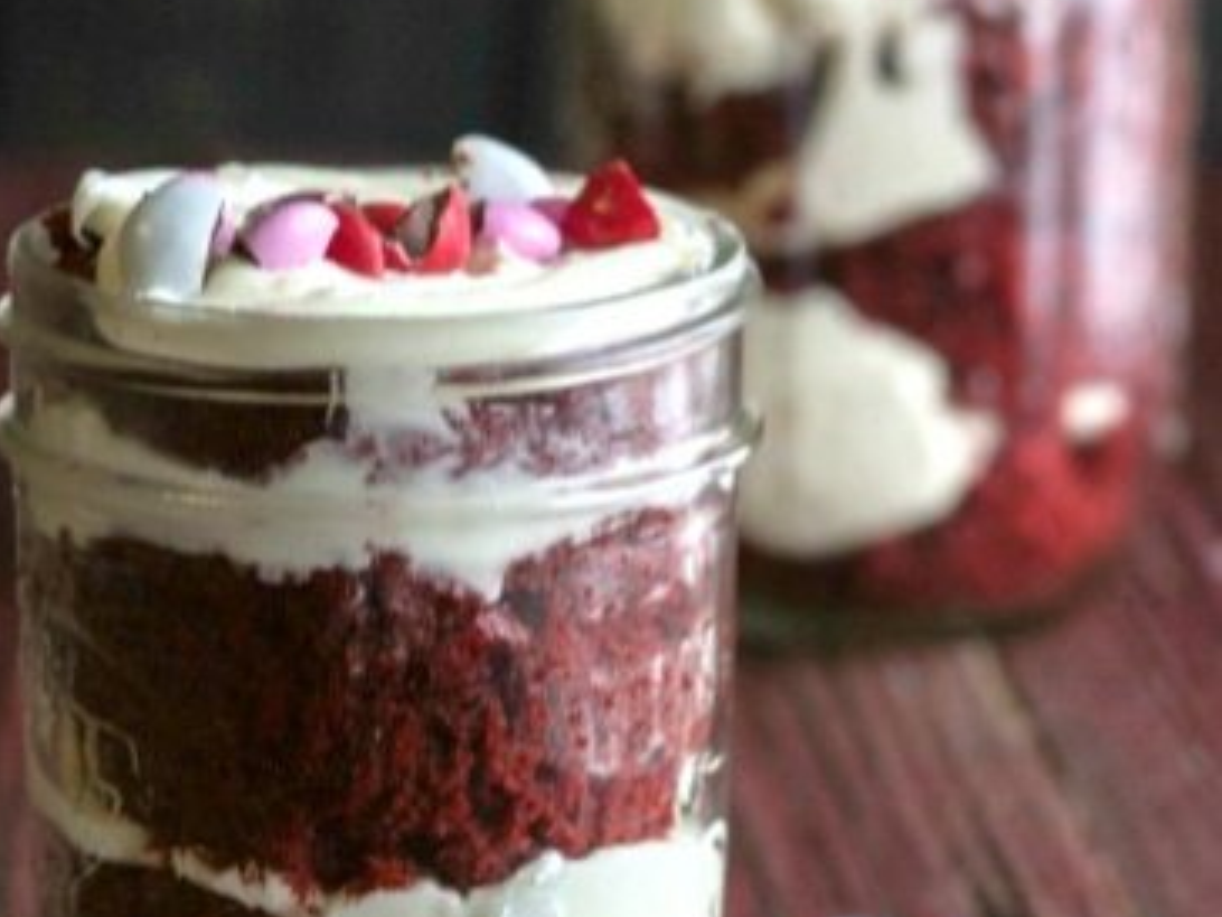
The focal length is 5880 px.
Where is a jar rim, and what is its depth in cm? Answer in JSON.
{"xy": [370, 334], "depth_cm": 51.3}
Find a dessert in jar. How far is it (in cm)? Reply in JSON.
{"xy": [381, 723], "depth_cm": 52.7}
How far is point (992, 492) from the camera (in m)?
0.757
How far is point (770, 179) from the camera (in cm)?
73.1
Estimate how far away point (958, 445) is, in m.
0.747
